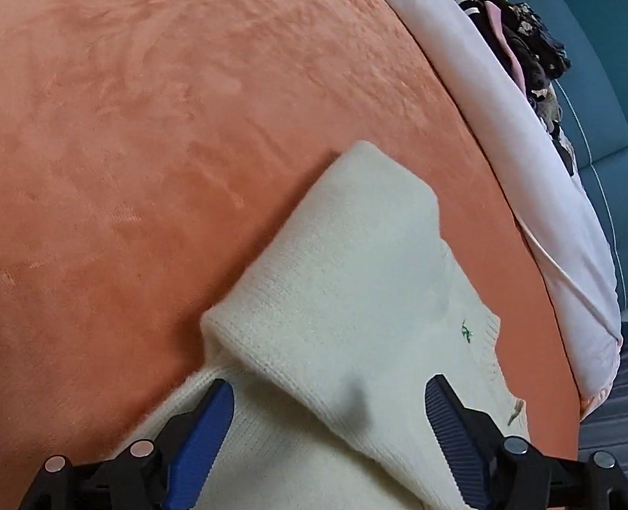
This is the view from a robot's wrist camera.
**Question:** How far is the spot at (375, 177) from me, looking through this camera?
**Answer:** The camera is 20.0 cm from the spot at (375, 177).

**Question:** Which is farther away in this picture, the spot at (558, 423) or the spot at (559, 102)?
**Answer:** The spot at (559, 102) sits farther back.

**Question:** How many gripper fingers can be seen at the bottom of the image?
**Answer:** There are two gripper fingers.

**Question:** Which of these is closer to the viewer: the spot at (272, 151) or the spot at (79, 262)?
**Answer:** That's the spot at (79, 262).

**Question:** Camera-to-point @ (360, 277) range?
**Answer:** Looks like 15.7 cm.

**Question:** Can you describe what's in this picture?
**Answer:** A cream-coloured knitted garment lies partly folded on an orange, soft-looking surface, with two gripper fingers in front of it, a long pale pink padded shape beside it and a pile of dark clothes in the background.

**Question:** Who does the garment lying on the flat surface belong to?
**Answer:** I can't tell from the photo who owns it.

